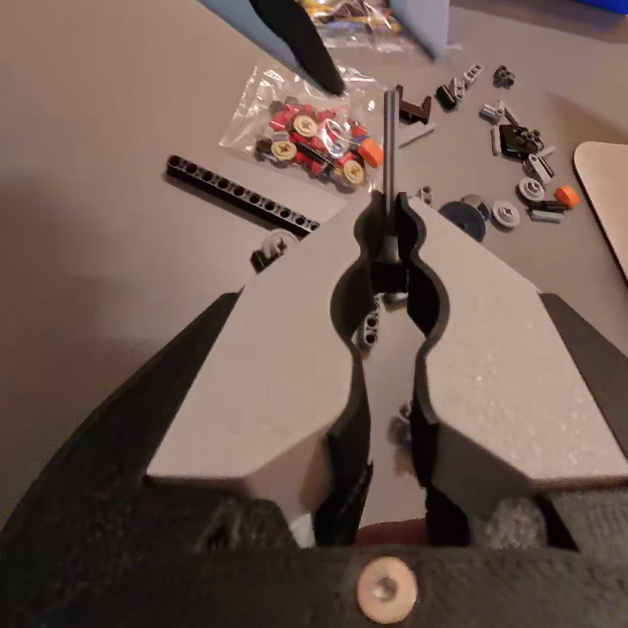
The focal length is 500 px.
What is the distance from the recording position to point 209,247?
0.778ft

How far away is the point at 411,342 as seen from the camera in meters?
0.242

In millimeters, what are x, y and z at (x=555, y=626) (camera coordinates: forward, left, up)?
(49, -23, -29)

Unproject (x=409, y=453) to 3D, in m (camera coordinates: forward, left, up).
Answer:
(0.222, -0.043, -0.058)

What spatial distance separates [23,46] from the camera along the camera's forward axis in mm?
254

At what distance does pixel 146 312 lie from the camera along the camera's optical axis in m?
0.221

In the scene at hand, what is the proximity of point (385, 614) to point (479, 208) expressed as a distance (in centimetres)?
24.0

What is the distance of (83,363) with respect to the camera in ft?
0.684

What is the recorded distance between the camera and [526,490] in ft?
0.209

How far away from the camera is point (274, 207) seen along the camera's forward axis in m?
0.246

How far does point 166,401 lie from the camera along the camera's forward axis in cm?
8.0

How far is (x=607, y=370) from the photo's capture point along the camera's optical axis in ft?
0.244

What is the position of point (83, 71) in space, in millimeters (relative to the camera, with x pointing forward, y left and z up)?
(257, 113, 124)
